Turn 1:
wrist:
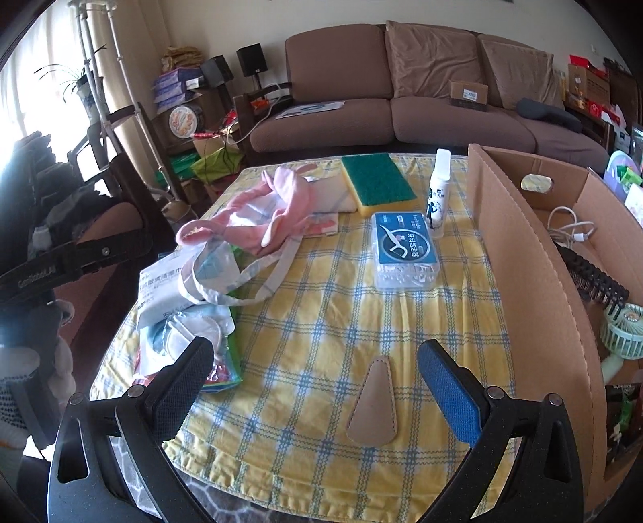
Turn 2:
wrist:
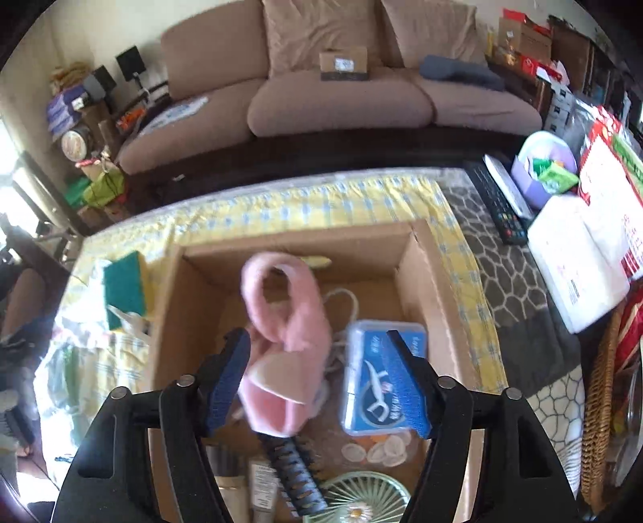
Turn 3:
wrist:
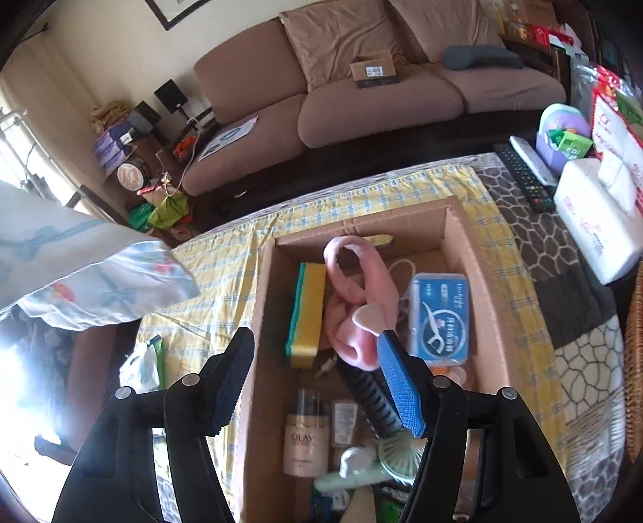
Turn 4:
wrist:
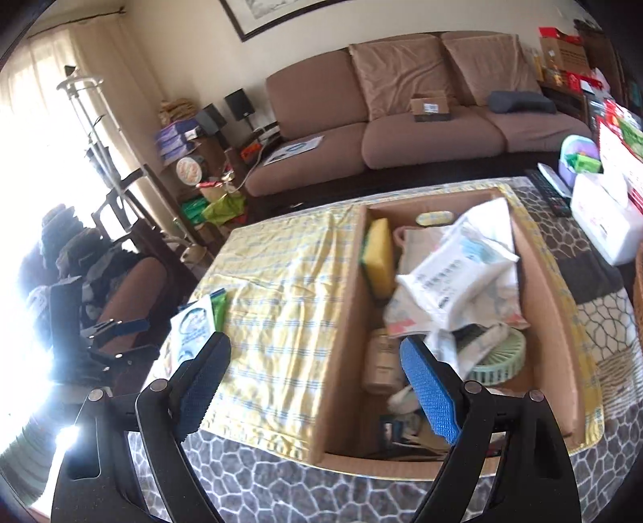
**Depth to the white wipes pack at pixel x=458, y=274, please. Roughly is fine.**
0.24 m.

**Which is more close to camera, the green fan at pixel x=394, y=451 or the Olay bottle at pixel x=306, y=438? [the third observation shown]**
The green fan.

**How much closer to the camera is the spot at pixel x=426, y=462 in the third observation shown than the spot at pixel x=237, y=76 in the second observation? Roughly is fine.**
0.90 m.

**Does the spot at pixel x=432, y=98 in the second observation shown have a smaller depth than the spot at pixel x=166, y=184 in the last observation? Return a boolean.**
True

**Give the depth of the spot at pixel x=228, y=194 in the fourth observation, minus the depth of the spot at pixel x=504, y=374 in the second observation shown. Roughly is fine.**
1.16 m.

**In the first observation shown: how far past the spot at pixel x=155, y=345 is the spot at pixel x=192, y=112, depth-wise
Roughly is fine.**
0.99 m.

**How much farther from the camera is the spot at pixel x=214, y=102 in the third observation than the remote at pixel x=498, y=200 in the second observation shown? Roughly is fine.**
0.86 m.

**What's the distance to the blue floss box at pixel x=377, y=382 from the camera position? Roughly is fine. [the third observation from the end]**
0.16 m.

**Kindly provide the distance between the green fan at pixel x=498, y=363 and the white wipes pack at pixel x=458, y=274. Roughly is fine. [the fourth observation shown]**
0.11 m.

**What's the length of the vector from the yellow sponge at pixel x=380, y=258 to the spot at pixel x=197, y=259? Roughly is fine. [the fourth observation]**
1.20 m.

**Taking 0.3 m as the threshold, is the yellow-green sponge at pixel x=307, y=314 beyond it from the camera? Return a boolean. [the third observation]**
False

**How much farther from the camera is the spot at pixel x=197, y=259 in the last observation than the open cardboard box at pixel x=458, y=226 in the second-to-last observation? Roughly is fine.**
1.02 m.

